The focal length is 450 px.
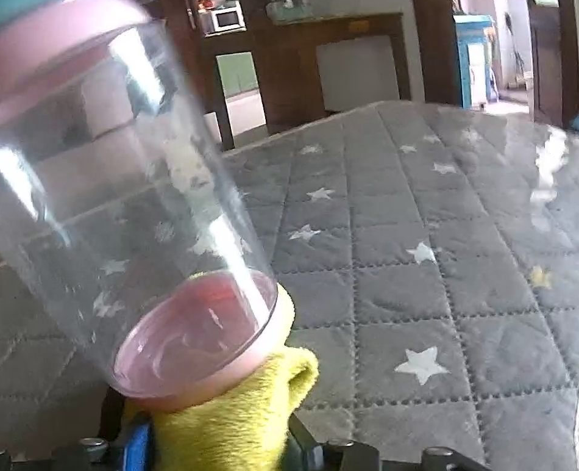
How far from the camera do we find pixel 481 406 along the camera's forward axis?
18.4cm

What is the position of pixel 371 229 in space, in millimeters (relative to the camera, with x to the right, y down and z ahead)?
(61, -5, 335)

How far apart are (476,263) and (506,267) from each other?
0.068 feet

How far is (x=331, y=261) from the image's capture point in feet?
0.996

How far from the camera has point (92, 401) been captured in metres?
0.205

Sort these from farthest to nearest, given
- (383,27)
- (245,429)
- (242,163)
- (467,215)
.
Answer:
(383,27), (242,163), (467,215), (245,429)

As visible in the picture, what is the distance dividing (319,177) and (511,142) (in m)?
0.238

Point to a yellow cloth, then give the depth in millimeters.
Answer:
(219, 450), 96 millimeters

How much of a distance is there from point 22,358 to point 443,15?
7.966 feet

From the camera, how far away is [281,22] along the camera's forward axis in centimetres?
247.0

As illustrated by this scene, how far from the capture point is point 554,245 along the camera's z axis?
291 mm

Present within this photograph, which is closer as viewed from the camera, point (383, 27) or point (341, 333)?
point (341, 333)

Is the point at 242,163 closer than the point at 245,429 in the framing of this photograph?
No

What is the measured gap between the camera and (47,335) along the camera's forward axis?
0.259 meters

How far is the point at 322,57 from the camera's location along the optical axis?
2563 mm

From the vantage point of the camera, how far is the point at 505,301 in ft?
0.810

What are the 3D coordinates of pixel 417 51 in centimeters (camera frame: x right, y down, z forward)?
(68.8, -96.8, 219.3)

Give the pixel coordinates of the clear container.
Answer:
[97, 207]

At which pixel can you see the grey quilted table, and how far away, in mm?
(426, 268), 283 mm

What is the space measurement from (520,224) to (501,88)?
343.0 centimetres
